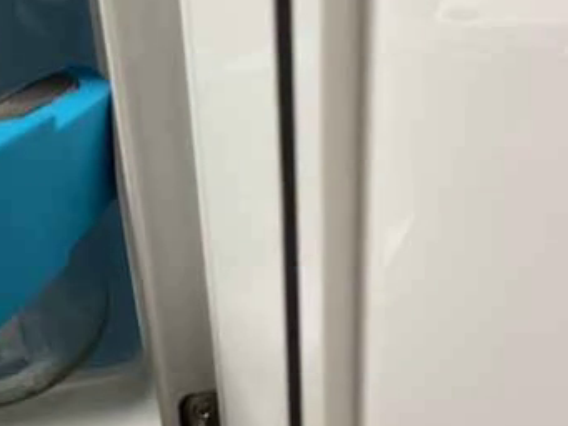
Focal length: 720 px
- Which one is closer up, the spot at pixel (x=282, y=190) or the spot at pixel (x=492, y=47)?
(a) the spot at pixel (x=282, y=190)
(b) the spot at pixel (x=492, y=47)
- (b)
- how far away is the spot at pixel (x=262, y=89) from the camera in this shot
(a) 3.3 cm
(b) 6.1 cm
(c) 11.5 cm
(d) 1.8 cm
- (c)
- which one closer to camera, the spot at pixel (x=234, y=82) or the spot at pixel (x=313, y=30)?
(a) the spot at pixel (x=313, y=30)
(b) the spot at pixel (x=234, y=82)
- (a)
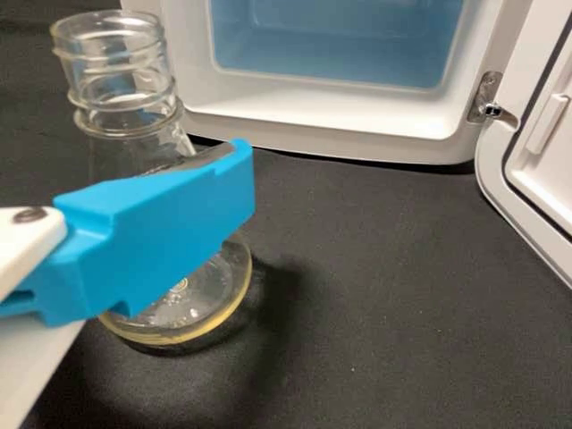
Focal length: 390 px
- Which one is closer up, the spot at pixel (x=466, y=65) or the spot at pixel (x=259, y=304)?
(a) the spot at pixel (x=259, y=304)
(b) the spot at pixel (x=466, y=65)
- (a)
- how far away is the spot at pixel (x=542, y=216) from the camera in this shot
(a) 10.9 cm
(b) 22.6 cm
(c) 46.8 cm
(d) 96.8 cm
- (b)
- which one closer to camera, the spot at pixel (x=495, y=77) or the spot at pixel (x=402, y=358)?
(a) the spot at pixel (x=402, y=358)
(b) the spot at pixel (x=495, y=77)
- (a)
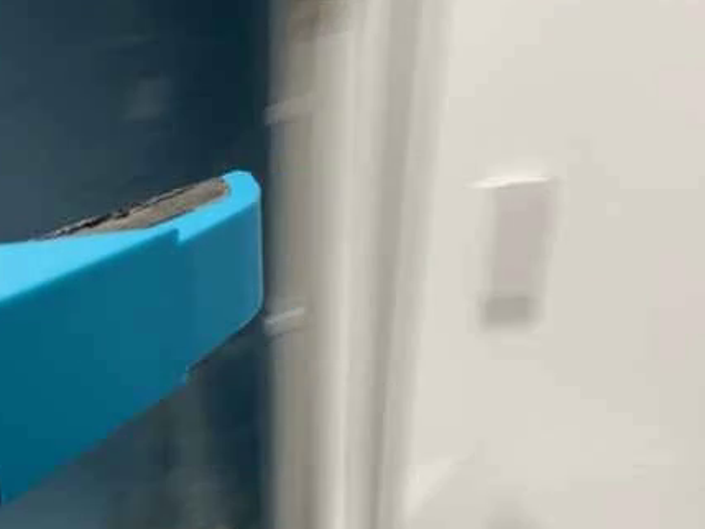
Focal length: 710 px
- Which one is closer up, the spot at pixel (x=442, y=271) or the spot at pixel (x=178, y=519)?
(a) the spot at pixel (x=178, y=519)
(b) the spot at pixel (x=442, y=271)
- (b)
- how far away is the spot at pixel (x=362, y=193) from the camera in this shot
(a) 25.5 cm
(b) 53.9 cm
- (a)
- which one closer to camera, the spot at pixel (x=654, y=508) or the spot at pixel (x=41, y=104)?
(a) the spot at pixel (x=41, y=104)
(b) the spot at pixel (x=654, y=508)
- (b)
